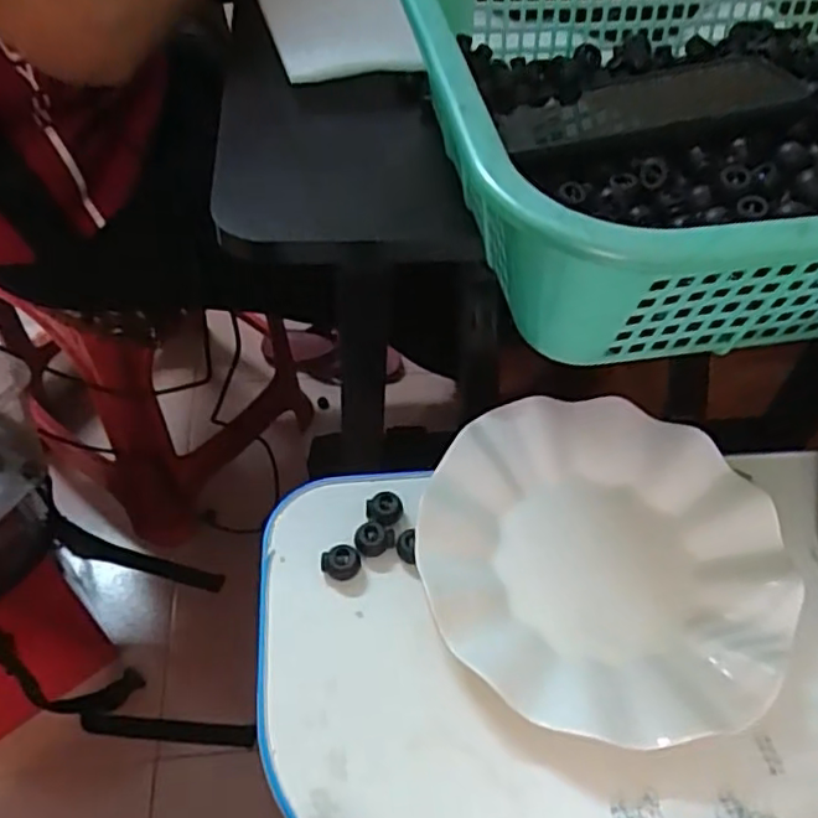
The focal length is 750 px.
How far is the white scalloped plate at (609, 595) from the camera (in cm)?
38.2
